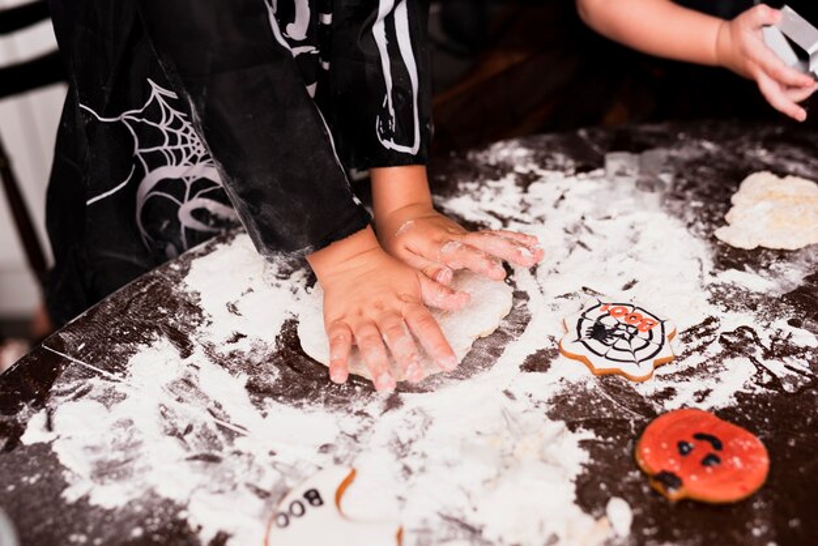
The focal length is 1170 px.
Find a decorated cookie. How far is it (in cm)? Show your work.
Position in the image: (702, 457)
Edge pixels: (637, 444), (767, 470)
Span in the image = √((767 − 637)² + (470 − 444)²) = 133 px
Physical span ≈ 8.4 cm
Distance = focal length × physical span ÷ span in the image = 1170 × 8.4 ÷ 133 = 73.9 cm
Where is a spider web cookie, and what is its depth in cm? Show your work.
Position in the image: (618, 340)
Edge pixels: (566, 332), (672, 349)
Span in the image = √((672 − 566)² + (349 − 332)²) = 107 px
Physical span ≈ 7.6 cm
Distance = focal length × physical span ÷ span in the image = 1170 × 7.6 ÷ 107 = 83.1 cm
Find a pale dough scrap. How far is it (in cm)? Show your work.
Position in the image: (450, 321)
Edge pixels: (301, 342), (510, 308)
Span in the image = √((510 − 301)² + (342 − 308)²) = 212 px
Physical span ≈ 15.7 cm
Distance = focal length × physical span ÷ span in the image = 1170 × 15.7 ÷ 212 = 86.6 cm
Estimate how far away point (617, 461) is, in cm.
74.9
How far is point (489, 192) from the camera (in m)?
1.047
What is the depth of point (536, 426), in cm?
77.4
